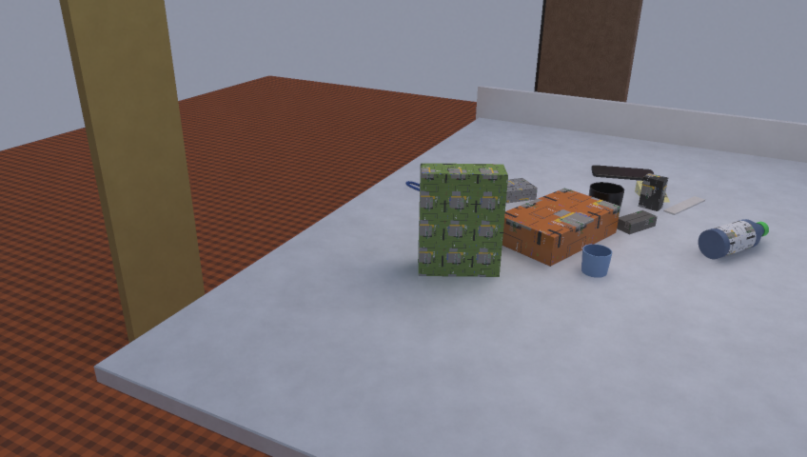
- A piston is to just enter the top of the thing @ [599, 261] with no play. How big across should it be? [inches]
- 2 inches
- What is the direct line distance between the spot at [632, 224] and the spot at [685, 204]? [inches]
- 9 inches
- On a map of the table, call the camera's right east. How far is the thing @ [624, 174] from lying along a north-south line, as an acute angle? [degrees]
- 78°
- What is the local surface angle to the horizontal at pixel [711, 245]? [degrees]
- 90°
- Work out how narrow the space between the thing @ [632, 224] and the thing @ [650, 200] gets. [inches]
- 3 inches
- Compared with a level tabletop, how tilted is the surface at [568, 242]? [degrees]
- 90°
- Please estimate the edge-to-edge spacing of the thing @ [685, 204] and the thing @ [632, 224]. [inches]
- 3 inches
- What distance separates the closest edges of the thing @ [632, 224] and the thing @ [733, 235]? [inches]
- 5 inches
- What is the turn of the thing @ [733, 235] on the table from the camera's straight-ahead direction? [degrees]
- 61°
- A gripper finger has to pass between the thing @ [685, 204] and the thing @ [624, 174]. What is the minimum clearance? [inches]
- 5 inches
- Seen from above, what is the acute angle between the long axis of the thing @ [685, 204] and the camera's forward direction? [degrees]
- 51°
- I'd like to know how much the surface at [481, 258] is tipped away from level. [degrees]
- 90°
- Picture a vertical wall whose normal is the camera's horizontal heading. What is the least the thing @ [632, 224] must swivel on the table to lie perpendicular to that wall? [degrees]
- 58°
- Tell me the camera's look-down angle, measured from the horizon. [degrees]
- 25°
